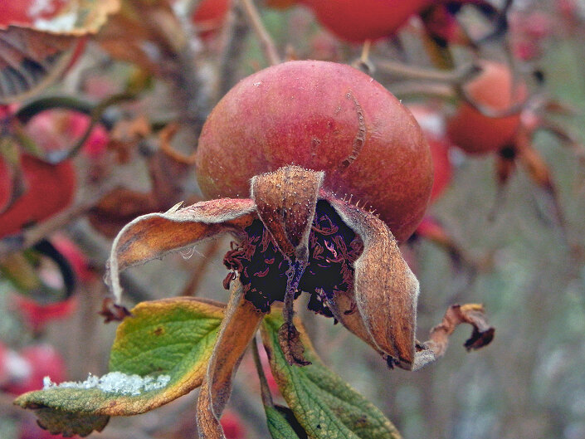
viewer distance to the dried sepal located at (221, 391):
116 mm
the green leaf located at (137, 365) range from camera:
119 mm
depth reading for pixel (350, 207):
114 mm
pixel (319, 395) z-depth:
118 mm
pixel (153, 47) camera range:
178 mm
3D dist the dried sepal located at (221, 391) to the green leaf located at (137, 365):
10 mm
